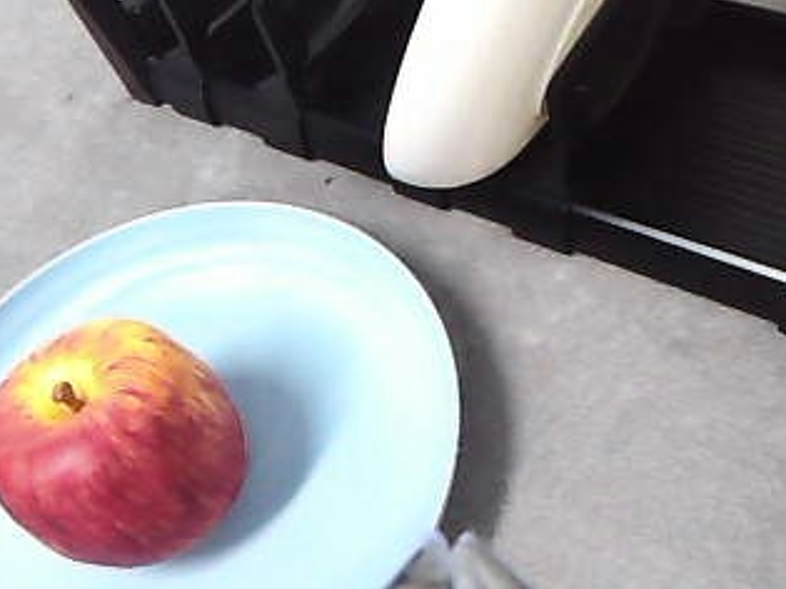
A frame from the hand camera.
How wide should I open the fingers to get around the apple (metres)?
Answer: approx. 0.074m
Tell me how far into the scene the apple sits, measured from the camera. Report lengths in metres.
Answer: approx. 0.315m
